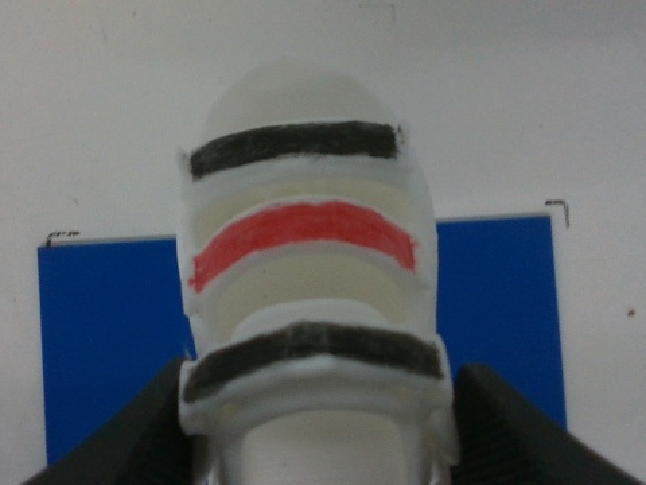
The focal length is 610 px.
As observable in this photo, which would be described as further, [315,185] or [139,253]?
[139,253]

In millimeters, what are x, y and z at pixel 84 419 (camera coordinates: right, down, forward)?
(-86, 63, 213)

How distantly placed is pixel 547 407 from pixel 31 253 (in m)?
0.195

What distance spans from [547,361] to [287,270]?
0.160m

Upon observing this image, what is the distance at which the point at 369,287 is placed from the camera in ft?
0.333

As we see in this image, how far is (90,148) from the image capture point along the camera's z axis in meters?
0.222

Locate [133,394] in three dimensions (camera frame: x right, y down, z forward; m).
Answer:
(-0.068, 0.055, 0.216)

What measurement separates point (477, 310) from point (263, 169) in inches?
5.72

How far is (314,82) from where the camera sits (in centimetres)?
23.2

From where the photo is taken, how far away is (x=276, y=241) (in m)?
0.098

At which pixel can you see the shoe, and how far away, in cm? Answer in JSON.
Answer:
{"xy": [311, 270], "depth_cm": 9.8}

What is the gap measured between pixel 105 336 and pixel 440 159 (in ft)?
0.458

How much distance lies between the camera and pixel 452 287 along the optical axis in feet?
0.743

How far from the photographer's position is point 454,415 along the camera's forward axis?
0.113 m

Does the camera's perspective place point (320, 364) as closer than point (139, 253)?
Yes

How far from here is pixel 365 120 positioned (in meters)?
0.229

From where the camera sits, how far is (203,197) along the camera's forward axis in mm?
105
